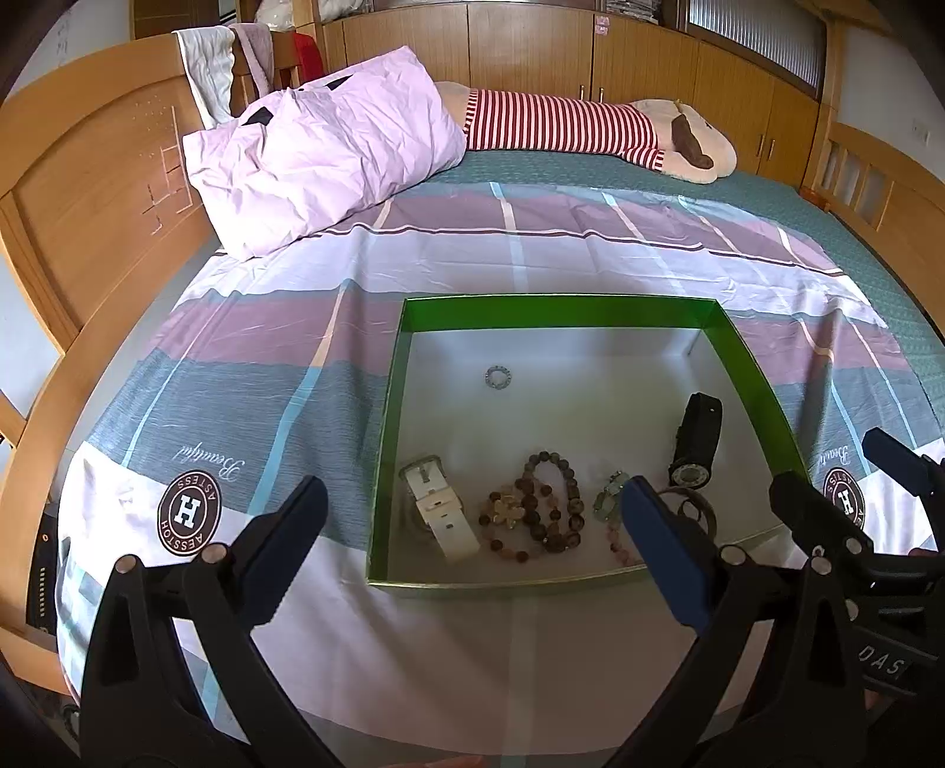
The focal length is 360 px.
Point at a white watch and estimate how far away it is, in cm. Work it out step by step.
Position in the image: (440, 515)
Edges: (421, 519), (460, 499)
Apparent size = sqrt((460 - 421)^2 + (519 - 499)^2) = 44 px
True size: about 2.3 cm
Distance = focal length * true size / apparent size = 360 * 2.3 / 44 = 18.8 cm
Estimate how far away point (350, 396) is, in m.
0.296
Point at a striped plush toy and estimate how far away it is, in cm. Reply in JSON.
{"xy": [591, 127], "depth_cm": 74.1}
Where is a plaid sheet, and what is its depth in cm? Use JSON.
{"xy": [266, 377], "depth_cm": 31.7}
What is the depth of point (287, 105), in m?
0.404
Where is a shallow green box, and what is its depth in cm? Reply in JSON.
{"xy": [561, 307], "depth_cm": 27.4}
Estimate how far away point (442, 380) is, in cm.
30.8
